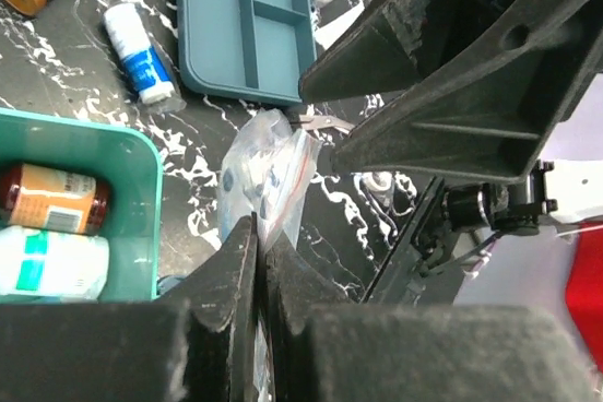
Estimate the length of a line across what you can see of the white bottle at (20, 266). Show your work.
True size ≈ 4.3 cm
Opposite edges: (19, 294), (23, 227)
Apparent size = √((23 - 19)² + (294 - 227)²) = 67 px
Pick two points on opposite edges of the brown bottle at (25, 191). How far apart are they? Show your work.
True size ≈ 4.1 cm
Opposite edges: (21, 226), (29, 165)
Apparent size = √((29 - 21)² + (226 - 165)²) = 62 px
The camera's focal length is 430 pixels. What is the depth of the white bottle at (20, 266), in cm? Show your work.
Distance from the camera = focal length × true size / apparent size = 430 × 4.3 / 67 = 27.6 cm
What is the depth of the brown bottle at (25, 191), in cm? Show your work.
Distance from the camera = focal length × true size / apparent size = 430 × 4.1 / 62 = 28.4 cm
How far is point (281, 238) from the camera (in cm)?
12.2
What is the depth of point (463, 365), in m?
0.031
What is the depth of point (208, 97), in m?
0.425
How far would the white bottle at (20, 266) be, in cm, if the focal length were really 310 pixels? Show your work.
Distance from the camera = focal length × true size / apparent size = 310 × 4.3 / 67 = 19.9 cm
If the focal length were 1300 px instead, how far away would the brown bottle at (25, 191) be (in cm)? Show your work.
Distance from the camera = focal length × true size / apparent size = 1300 × 4.1 / 62 = 86.0 cm
